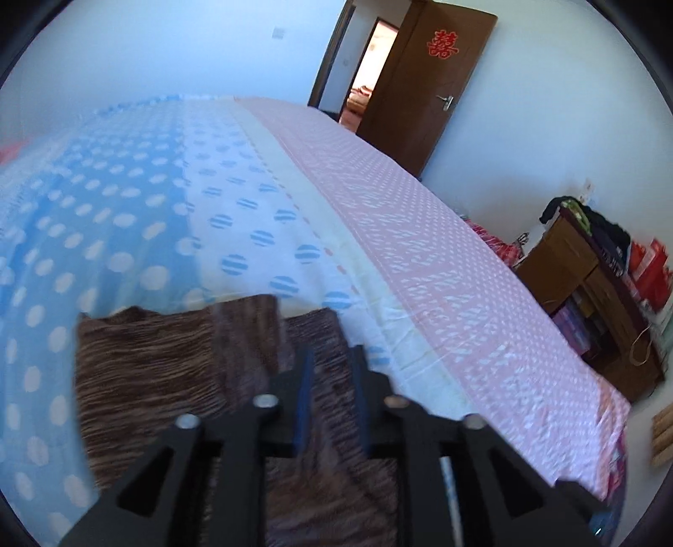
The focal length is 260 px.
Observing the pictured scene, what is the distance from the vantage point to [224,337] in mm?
205

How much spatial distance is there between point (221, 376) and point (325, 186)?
387 mm

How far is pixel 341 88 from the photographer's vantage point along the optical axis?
305.7 centimetres

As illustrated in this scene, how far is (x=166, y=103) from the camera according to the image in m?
0.634

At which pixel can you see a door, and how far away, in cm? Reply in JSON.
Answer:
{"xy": [425, 83], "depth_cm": 158.0}

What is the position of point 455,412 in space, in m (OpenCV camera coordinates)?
(0.140, 0.138, 0.237)

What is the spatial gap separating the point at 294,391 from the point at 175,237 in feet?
0.898

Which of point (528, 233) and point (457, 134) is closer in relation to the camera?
point (528, 233)

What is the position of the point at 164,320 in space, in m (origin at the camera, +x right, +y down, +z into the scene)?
(-0.146, 0.029, 0.194)

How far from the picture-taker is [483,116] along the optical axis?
1.374 meters

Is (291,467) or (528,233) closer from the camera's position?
(291,467)

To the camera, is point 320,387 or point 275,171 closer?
point 320,387

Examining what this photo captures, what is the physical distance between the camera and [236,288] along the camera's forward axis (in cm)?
25.6

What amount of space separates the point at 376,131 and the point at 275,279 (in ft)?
8.291

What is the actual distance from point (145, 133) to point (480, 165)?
2052mm

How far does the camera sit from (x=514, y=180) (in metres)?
1.392

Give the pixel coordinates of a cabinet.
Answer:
[592,293]

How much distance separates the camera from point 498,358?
31.5 cm

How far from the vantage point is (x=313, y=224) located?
1.208 feet
